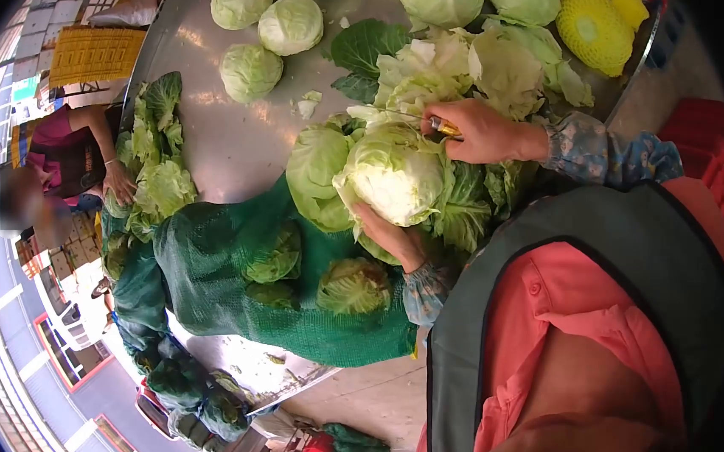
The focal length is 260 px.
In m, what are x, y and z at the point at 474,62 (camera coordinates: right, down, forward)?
(0.135, -0.193, 0.244)

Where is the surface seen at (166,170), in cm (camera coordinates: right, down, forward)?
(-62.5, -18.4, 65.5)

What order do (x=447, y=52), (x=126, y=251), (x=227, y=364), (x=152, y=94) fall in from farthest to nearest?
1. (x=227, y=364)
2. (x=126, y=251)
3. (x=152, y=94)
4. (x=447, y=52)

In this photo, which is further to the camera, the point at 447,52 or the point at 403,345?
the point at 403,345

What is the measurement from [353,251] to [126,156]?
3.542 feet

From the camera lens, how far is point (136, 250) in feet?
2.463

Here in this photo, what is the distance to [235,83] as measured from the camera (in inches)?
16.29

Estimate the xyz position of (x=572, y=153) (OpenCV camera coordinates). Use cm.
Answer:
(23.6, -8.1, 21.3)

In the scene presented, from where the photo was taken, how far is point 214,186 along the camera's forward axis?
67.1 cm

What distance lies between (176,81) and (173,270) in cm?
60.0

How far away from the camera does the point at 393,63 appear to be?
0.351 metres

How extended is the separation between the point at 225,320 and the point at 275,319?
12.9 cm

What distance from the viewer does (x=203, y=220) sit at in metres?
0.423

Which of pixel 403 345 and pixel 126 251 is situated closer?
pixel 403 345

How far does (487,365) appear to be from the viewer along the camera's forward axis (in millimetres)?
187

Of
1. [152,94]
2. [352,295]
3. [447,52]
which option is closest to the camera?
[447,52]

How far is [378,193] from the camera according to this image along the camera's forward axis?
1.203 feet

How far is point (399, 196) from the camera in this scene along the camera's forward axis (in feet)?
1.140

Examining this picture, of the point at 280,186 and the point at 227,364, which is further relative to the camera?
the point at 227,364

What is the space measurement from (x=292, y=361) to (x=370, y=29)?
0.982 meters

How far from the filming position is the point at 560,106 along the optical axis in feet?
1.116

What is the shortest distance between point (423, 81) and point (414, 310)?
349mm

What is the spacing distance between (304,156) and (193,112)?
496mm
